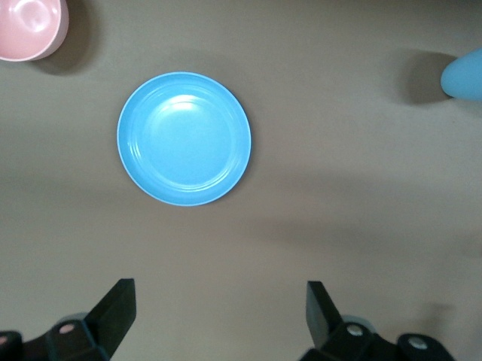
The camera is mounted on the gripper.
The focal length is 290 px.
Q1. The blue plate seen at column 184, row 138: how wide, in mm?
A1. I'd estimate 202 millimeters.

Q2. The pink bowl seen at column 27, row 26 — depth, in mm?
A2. The pink bowl seen at column 27, row 26 sits about 406 millimeters away.

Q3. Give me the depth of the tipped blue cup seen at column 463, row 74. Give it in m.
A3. It's about 0.388 meters away.

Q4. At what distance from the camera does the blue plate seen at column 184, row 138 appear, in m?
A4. It's roughly 0.450 meters from the lens.

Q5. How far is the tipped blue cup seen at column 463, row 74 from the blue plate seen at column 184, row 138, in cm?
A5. It's about 40.0 centimeters.

